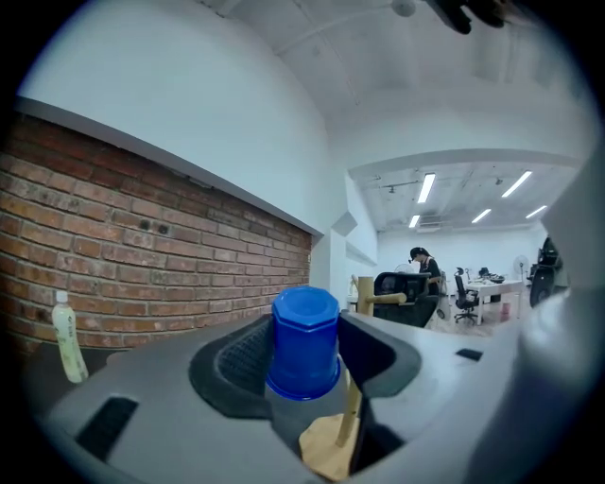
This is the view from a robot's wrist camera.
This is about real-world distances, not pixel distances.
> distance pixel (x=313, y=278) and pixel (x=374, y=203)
3.647 m.
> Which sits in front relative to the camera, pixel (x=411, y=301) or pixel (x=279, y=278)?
Pixel (x=411, y=301).
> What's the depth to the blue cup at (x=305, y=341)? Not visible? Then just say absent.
0.080 m.
